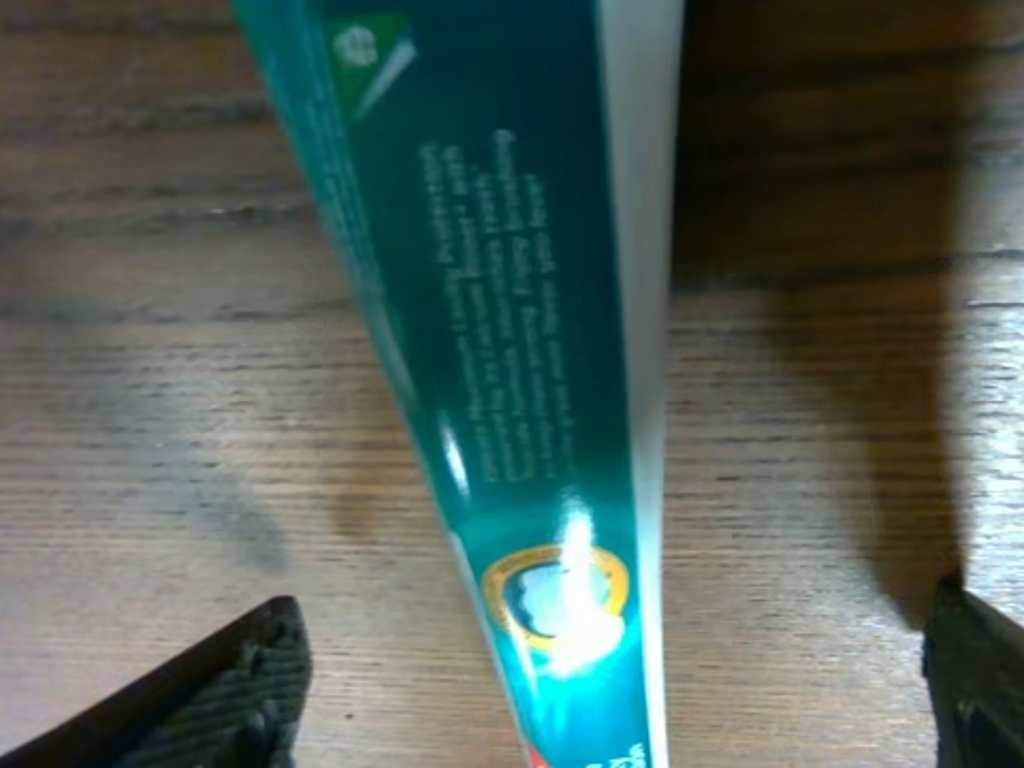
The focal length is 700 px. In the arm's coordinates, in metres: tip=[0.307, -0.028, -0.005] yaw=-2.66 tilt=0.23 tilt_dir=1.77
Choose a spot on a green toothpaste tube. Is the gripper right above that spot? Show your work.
Green toothpaste tube: at (478, 114)
Where the gripper would land: (587, 635)
Gap right in the image ≈ -0.007 m
Gap up in the image ≈ 0.070 m
Image right, in the arm's axes = (cos(yaw), sin(yaw)) = (cos(-2.66), sin(-2.66)) = (-0.886, -0.463)
Image up, in the arm's axes = (-sin(yaw), cos(yaw)) = (0.463, -0.886)
Move = gap right × image right + gap up × image up = -0.007 × (-0.886, -0.463) + 0.070 × (0.463, -0.886) = (0.039, -0.059) m
Target = tip + move = (0.307, -0.028) + (0.039, -0.059) = (0.346, -0.087) m
Distance to move = √(0.039² + (-0.059)²) = 0.071 m
Lined up (within 0.02 m)? 0.071 ≥ 0.02, so no
